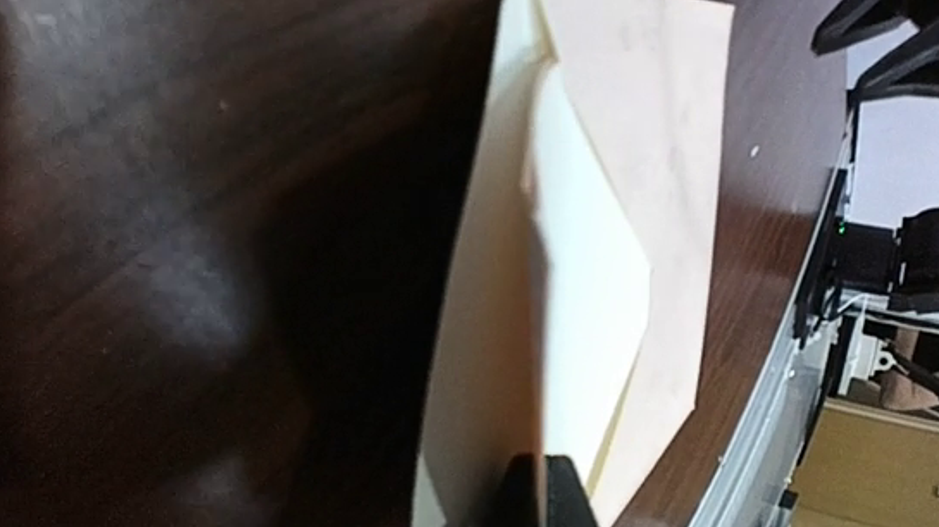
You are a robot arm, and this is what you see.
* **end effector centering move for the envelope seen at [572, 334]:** Right by 7 mm and up by 8 mm.
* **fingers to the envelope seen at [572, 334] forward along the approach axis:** 32 mm.
